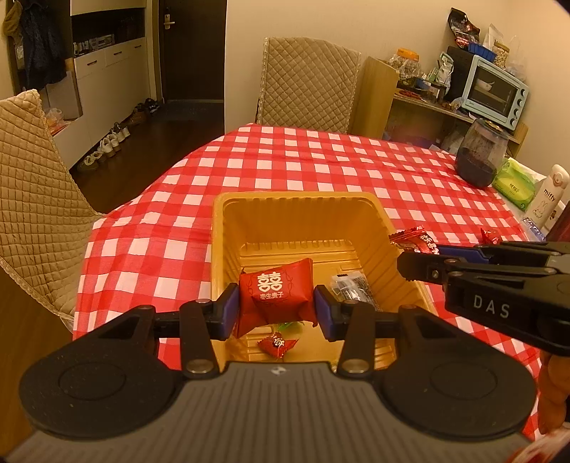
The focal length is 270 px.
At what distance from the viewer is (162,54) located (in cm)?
237.9

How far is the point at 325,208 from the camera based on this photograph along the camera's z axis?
33.8cm

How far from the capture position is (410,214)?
42.7 cm

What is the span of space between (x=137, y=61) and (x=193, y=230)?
278.1 cm

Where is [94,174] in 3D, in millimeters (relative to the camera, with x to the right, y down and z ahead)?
(-1419, -388, 1673)

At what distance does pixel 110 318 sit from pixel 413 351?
1.001 feet

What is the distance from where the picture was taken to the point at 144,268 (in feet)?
0.989

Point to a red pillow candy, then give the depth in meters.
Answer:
(276,289), 0.143 meters

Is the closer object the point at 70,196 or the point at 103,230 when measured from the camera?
the point at 103,230

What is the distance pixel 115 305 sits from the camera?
0.854 feet

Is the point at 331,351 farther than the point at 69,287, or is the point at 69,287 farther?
the point at 69,287

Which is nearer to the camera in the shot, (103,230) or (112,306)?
(112,306)

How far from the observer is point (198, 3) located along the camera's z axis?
6.536ft

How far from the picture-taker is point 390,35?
1.010 m

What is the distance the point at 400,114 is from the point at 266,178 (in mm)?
1216

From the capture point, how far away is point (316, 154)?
0.544 m

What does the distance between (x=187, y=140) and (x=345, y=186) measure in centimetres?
196.3

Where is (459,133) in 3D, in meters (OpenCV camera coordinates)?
(0.975, -0.487, 1.120)
